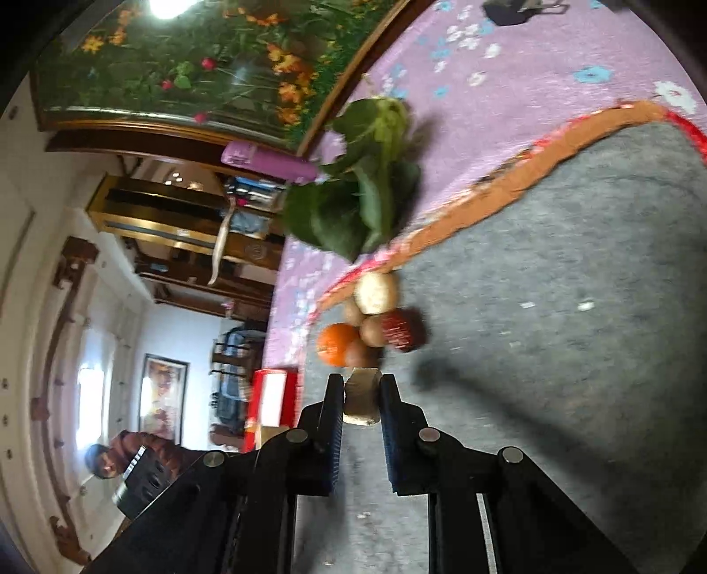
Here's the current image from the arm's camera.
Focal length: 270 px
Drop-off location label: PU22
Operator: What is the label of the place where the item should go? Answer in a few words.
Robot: PU22
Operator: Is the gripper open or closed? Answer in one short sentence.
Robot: The gripper is closed on a small pale object.
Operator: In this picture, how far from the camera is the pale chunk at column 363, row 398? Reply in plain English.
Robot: The depth of the pale chunk at column 363, row 398 is 11.8cm.
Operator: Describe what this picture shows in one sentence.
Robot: A black gripper holds a small pale object above a grey surface beside a purple floral cloth, with a few small round items, some green leaves and a cluttered room in view, all turned sideways.
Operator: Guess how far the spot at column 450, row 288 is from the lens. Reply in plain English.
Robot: The spot at column 450, row 288 appears at a camera distance of 15.0cm.
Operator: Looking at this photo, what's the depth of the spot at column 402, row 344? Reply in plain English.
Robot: From the lens, the spot at column 402, row 344 is about 16.0cm away.
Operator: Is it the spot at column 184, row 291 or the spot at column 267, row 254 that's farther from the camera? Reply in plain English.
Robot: Of the two, the spot at column 184, row 291 and the spot at column 267, row 254, the farther is the spot at column 184, row 291.
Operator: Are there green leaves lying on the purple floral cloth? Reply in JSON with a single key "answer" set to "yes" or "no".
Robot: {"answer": "yes"}
